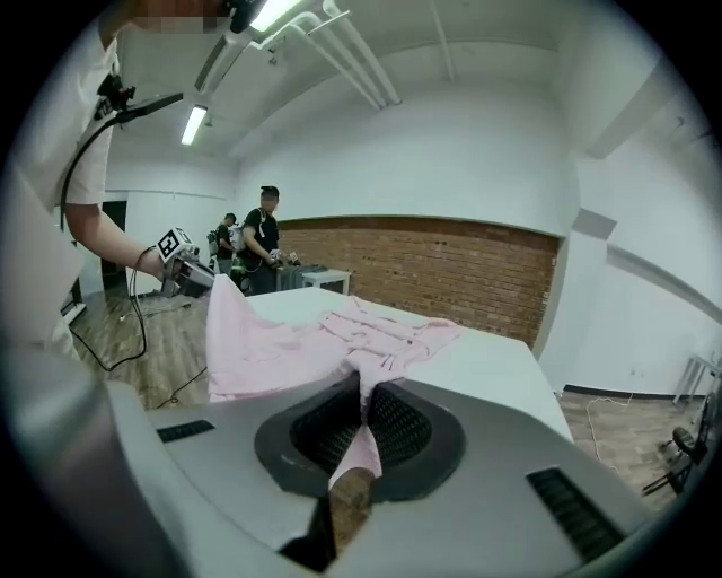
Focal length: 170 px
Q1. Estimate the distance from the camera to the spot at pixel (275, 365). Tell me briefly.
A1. About 0.32 m.

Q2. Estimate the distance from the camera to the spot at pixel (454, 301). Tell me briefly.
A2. About 1.53 m.

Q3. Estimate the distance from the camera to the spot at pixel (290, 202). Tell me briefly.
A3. About 2.27 m.

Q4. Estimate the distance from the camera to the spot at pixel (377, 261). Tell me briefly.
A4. About 1.87 m.

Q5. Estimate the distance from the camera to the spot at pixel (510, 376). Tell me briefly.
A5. About 0.33 m.

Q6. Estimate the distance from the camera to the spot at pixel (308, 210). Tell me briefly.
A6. About 2.11 m.

